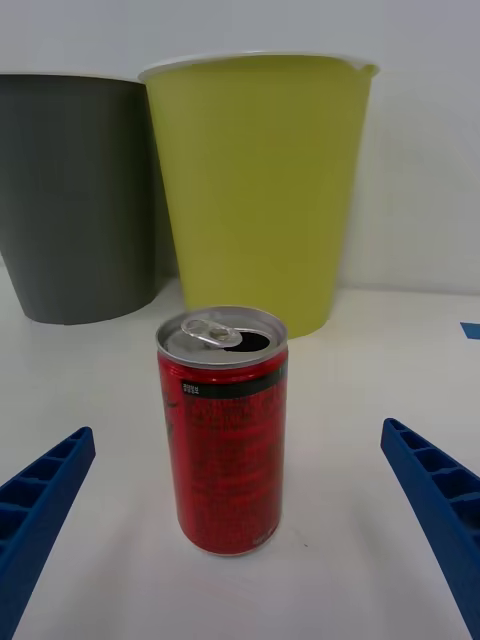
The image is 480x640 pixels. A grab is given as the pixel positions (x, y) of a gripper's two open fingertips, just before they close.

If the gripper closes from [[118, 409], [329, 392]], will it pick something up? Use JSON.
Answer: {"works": true}

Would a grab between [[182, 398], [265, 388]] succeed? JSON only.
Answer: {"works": false, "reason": "too_narrow"}

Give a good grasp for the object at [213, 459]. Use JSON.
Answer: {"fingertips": [[137, 397], [312, 390]]}

